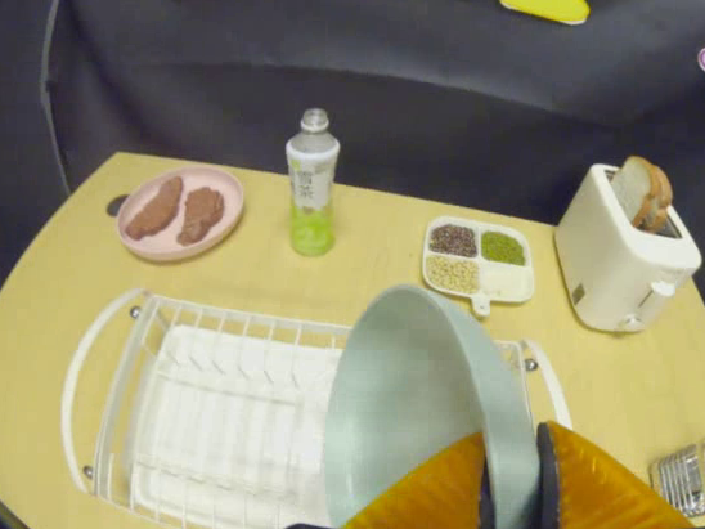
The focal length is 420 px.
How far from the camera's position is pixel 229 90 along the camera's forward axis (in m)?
0.689

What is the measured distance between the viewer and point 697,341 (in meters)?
0.495

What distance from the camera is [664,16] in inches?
16.95

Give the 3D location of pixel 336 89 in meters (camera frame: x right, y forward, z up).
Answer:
(-0.054, 0.674, 0.343)

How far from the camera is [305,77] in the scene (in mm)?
664

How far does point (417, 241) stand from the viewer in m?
0.640

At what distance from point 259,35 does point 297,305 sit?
0.519 metres

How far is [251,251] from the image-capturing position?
0.595m

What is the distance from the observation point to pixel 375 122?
0.712 metres

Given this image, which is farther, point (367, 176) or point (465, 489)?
point (367, 176)

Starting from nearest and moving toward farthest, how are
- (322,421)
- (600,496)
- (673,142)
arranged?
(600,496) → (322,421) → (673,142)

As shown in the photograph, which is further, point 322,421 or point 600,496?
point 322,421

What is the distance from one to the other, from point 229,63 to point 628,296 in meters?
0.790

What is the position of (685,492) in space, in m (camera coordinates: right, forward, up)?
(0.316, 0.268, -0.293)

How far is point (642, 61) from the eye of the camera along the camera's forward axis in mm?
505

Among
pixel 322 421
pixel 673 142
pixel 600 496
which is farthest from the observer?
pixel 673 142

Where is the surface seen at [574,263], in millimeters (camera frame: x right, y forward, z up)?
(321, 542, 2)

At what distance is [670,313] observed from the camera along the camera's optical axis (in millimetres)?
546

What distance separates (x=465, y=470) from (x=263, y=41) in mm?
747

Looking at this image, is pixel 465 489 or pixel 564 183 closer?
pixel 465 489

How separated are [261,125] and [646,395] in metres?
0.824

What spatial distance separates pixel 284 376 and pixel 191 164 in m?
0.518

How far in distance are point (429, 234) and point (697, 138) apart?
588mm
